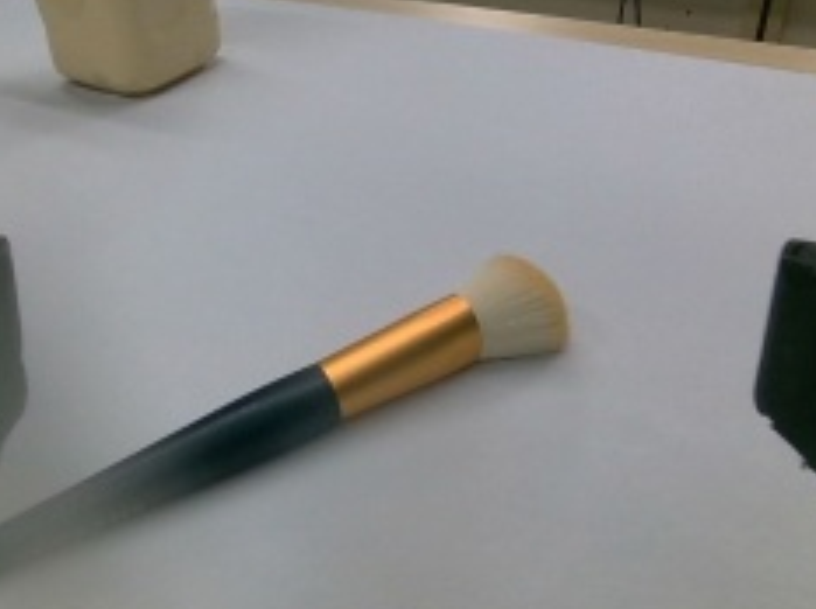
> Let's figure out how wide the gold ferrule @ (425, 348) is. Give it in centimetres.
1.8 cm
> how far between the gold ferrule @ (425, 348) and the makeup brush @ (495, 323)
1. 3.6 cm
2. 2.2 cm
2
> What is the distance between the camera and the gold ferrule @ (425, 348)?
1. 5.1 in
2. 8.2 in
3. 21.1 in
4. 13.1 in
2
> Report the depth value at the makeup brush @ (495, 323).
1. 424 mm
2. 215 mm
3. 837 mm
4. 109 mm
2
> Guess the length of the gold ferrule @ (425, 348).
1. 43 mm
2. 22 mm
1
